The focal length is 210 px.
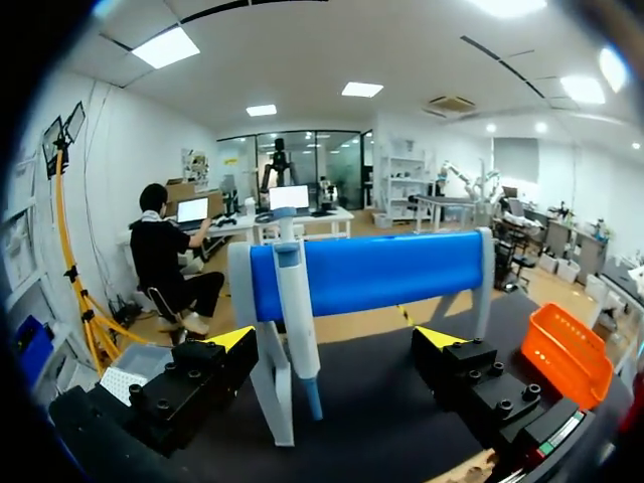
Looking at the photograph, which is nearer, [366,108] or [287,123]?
[366,108]

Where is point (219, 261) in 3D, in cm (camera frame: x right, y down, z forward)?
(-161.0, 13.1, 275.7)

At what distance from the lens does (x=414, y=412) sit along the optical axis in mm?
250

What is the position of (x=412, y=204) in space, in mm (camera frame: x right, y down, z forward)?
(1357, -807, 3427)

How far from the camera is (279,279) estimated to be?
15.9 centimetres

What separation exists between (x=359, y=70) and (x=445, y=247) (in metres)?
3.202

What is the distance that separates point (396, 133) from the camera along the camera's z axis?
4.066 meters

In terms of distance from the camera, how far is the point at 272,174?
2.935 metres

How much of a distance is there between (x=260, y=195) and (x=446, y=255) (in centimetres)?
568.4

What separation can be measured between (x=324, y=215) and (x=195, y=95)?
10.161 ft

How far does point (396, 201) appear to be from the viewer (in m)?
4.369

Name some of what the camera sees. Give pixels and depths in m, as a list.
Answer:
- pipette [295,313]: 0.158 m
- blue stand [383,273]: 0.199 m

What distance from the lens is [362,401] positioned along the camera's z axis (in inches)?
11.10

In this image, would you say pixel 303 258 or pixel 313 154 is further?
pixel 313 154

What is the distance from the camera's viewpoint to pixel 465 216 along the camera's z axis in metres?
3.805

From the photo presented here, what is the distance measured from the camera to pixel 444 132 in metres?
4.116

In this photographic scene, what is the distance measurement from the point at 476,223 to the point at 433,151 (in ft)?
9.241

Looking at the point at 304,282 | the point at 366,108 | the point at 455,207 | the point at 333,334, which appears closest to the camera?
the point at 304,282
